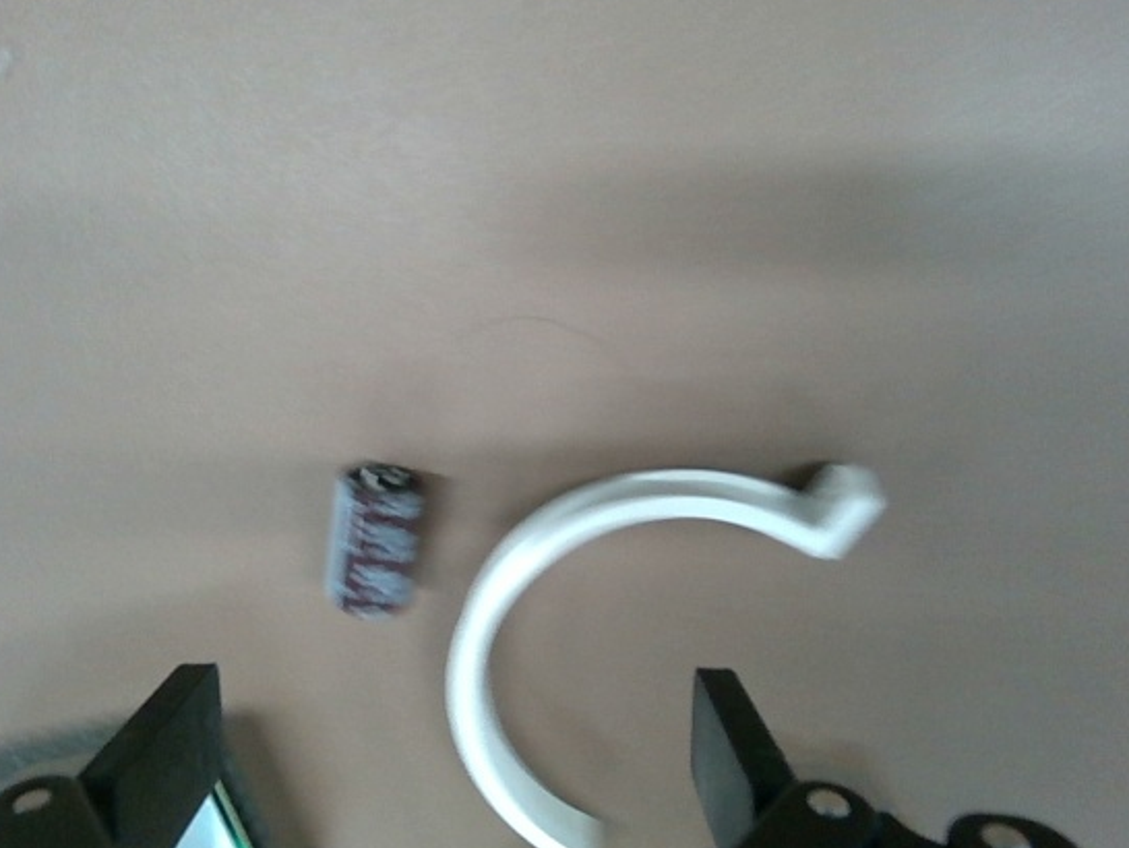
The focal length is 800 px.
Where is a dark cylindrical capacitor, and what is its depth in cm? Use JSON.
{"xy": [379, 497], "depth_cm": 26.6}
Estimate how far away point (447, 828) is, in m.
0.332
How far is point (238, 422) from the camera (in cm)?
29.2
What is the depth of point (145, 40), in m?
0.259
